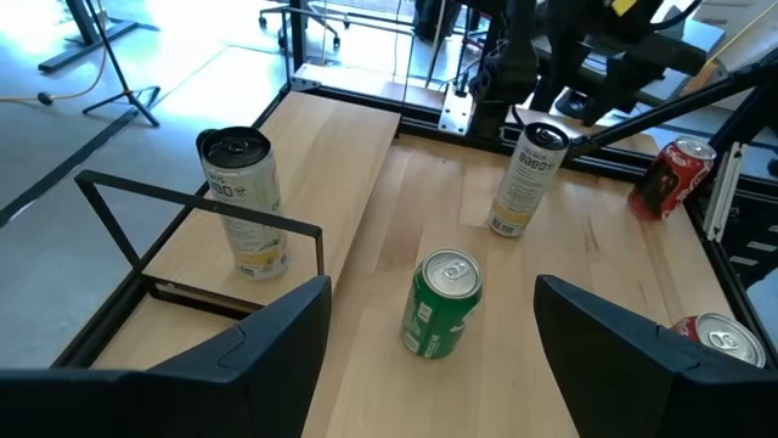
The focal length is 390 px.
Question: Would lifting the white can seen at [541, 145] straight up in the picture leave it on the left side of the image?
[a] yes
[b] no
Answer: b

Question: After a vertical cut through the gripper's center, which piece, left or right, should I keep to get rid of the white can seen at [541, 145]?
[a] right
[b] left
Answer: b

